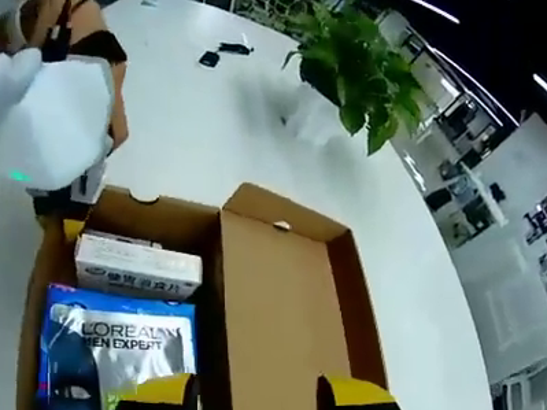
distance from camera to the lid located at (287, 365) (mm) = 219
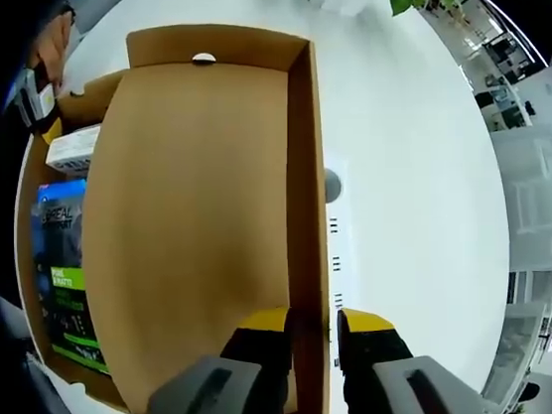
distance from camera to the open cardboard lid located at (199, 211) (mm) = 126
